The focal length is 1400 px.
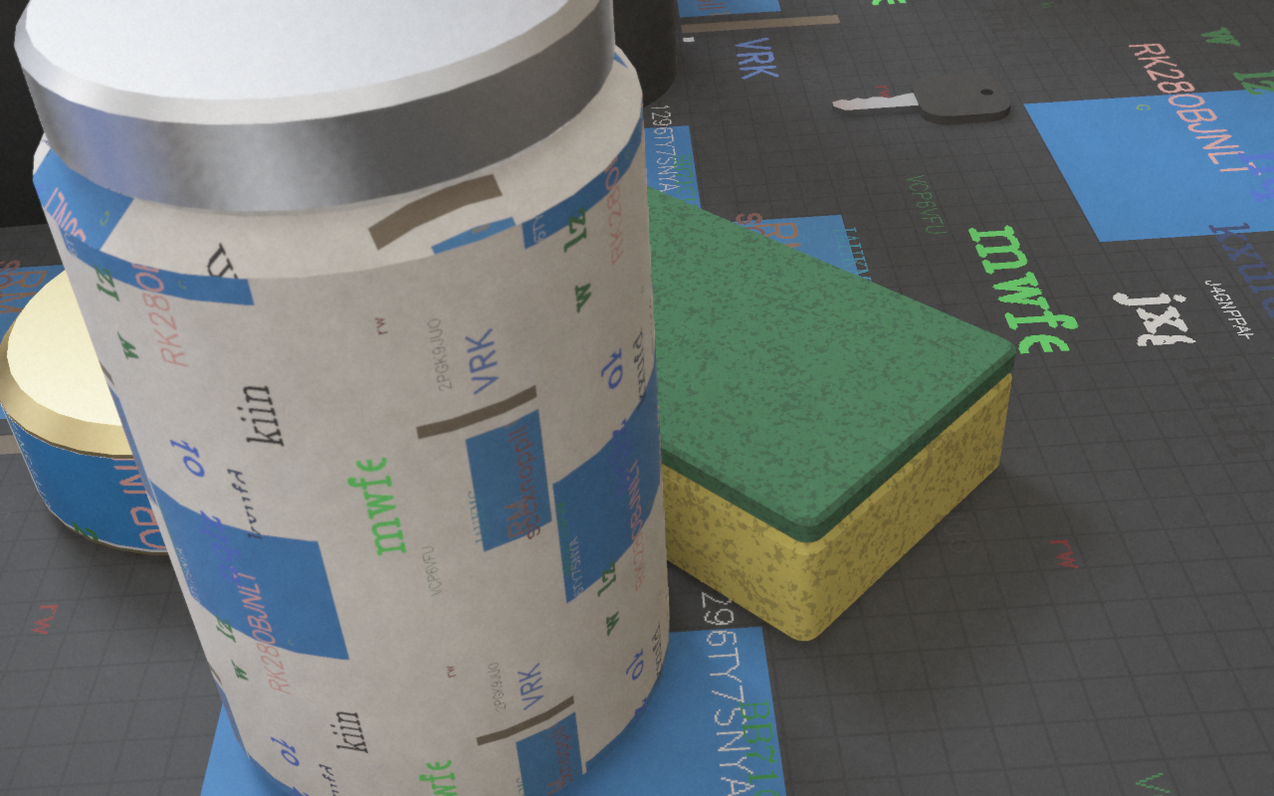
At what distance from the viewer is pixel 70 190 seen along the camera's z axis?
174 mm

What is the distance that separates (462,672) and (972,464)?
125mm

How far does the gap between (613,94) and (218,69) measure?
2.05 inches

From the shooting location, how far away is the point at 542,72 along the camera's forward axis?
16.6 centimetres

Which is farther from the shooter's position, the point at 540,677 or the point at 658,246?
the point at 658,246

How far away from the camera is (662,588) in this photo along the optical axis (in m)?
0.242

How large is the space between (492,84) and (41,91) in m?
0.054

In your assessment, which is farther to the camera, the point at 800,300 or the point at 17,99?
the point at 17,99

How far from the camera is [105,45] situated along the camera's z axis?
16.7 centimetres

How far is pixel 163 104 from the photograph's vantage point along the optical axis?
15.5 centimetres

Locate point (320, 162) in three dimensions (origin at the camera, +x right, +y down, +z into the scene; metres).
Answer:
(-0.035, -0.026, 0.157)

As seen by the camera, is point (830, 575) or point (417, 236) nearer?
point (417, 236)

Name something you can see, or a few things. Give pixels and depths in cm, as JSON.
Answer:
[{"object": "sponge", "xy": [806, 417], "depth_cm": 26.4}]

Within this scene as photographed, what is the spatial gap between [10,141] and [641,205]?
0.845 feet

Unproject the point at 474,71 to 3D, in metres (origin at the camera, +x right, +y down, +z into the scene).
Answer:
(-0.018, -0.037, 0.159)

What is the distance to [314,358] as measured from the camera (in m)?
0.169

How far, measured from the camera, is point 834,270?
302mm

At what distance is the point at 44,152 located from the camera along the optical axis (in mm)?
185
